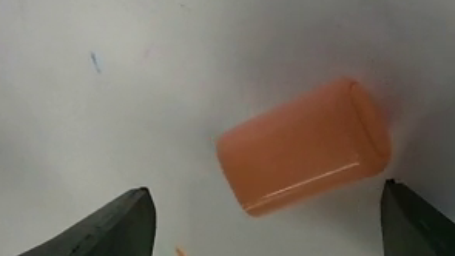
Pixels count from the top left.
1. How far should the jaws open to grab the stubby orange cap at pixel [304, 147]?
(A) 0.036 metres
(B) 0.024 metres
B
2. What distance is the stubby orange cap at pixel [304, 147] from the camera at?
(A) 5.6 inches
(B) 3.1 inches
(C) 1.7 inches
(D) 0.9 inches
A
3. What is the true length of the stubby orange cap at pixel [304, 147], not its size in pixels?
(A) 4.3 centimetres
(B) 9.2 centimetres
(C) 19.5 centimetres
A
